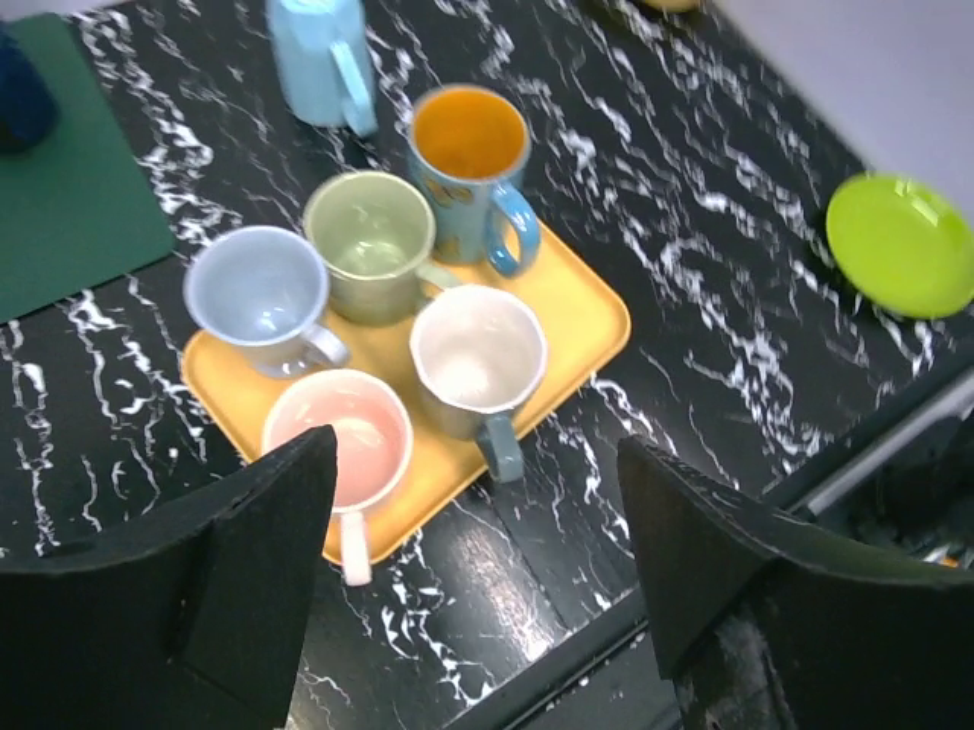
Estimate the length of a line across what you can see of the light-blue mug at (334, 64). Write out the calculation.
True size: about 7.9 cm
Opposite edges: (278, 74), (370, 58)
Apparent size = sqrt((370 - 278)^2 + (74 - 58)^2) = 93 px
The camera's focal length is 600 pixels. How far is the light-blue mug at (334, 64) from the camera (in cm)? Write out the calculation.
Distance = focal length * true size / apparent size = 600 * 7.9 / 93 = 51.0 cm
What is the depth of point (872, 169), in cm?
60.3
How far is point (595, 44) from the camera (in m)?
0.619
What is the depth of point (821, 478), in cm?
47.9
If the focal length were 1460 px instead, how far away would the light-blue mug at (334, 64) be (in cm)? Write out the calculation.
Distance = focal length * true size / apparent size = 1460 * 7.9 / 93 = 124.0 cm
